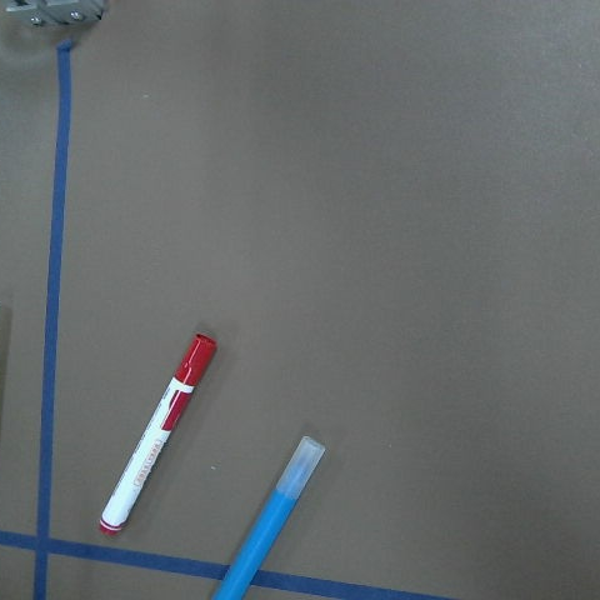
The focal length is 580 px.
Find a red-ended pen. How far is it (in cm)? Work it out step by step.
Position in the image: (198, 356)
Endpoints: (105, 533), (207, 338)
Size in the image = sqrt((207 - 105)^2 + (533 - 338)^2) = 220 px
True size ≈ 14.4 cm
Distance = focal length * true size / size in the image = 580 * 14.4 / 220 = 38.0 cm
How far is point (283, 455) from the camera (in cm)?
36.1
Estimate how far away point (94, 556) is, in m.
0.390
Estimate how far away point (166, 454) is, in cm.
38.1
